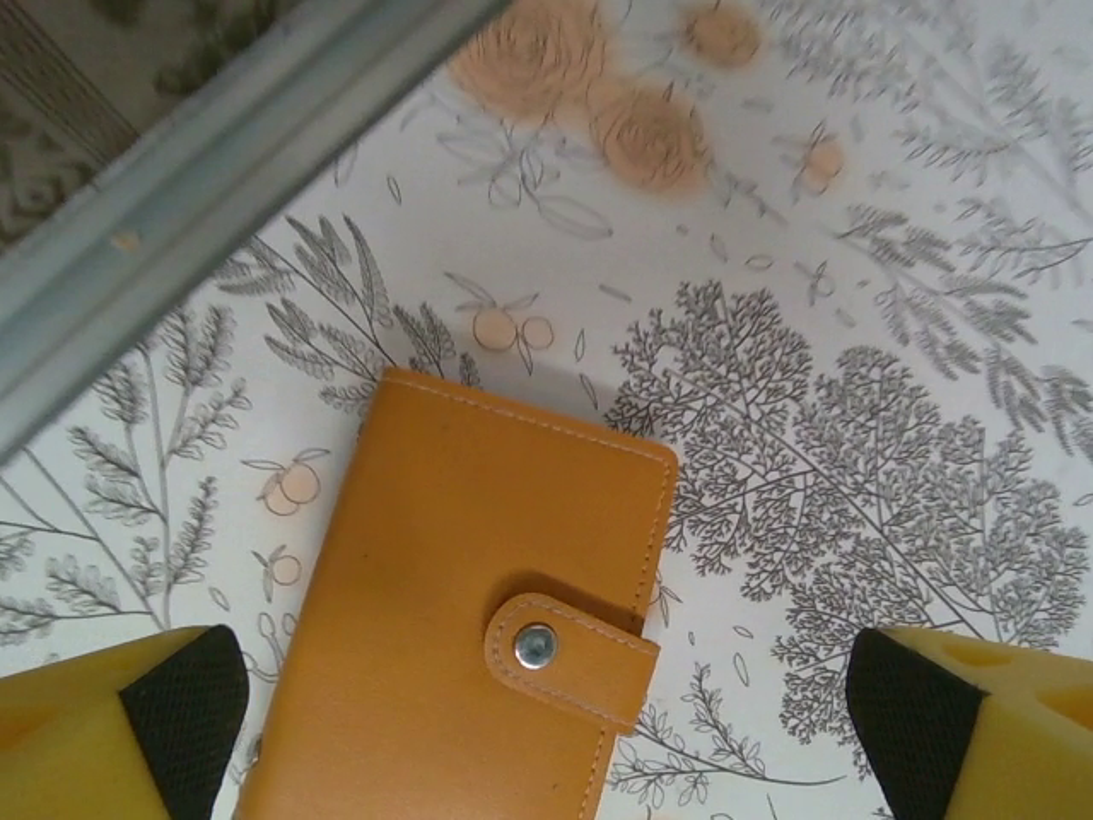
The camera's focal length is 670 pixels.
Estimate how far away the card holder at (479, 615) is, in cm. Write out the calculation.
True size ≈ 7.9 cm
Edges: (310, 587), (644, 696)
Size in pixels = √((644 - 310)² + (696 - 587)²) = 351 px
Distance = focal length × true size / size in pixels = 670 × 7.9 / 351 = 15.1 cm
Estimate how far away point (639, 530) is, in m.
0.16
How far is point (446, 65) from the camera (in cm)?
17.1
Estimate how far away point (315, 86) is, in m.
0.17
